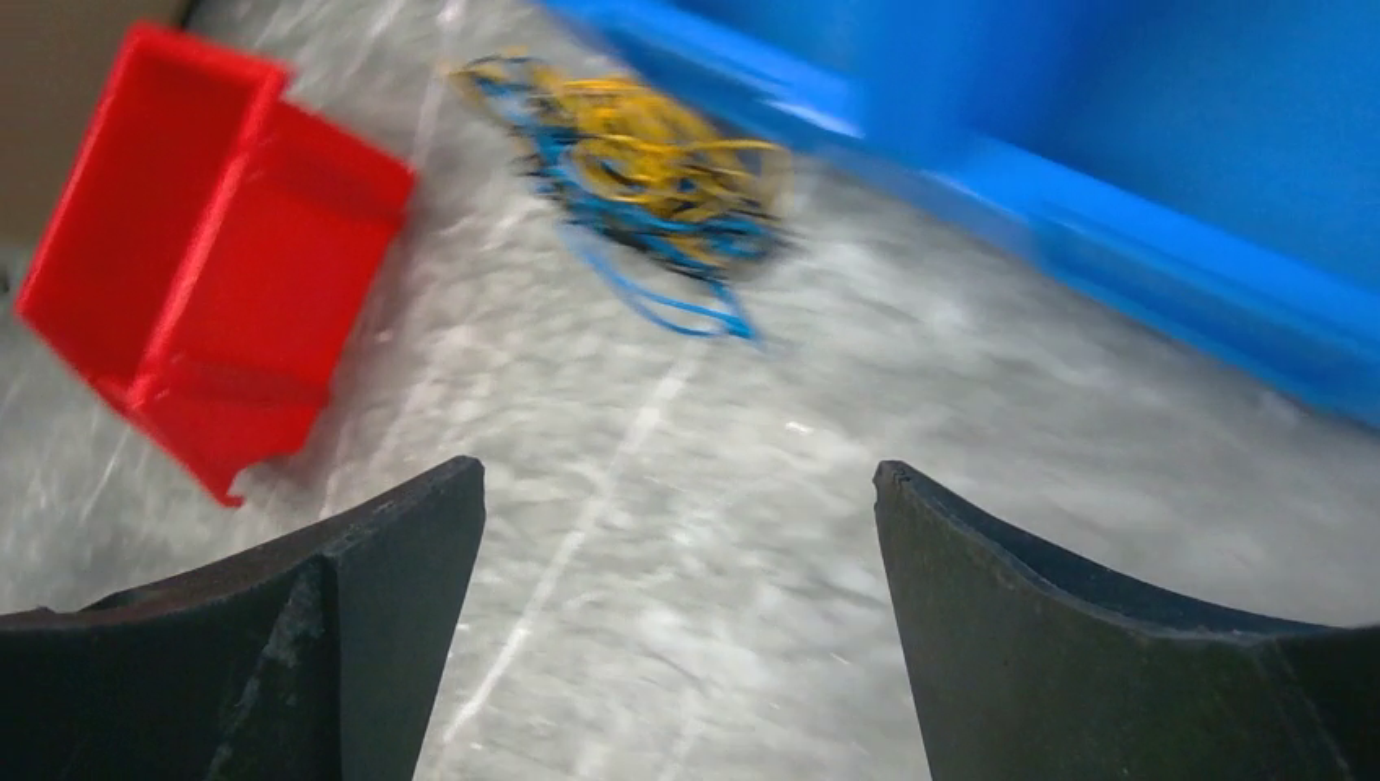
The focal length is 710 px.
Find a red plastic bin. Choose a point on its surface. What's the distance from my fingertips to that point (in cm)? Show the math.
Where the fingertips would meet: at (675, 476), depth: about 14.9 cm
Red plastic bin: at (227, 218), depth: about 26.2 cm
Ahead = object depth - fingertip depth = 26.2 - 14.9 = 11.3 cm
Right of the fingertips: about -17.3 cm
Down from the fingertips: about -8.2 cm
Distance = sqrt(ahead^2 + right^2 + down^2) = sqrt(11.3^2 + (-17.3)^2 + (-8.2)^2) = 22.2 cm
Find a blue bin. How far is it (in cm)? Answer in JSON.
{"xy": [1138, 137], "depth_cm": 20.4}
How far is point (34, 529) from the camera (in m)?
0.423
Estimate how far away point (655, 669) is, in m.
0.242
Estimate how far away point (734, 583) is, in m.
0.235
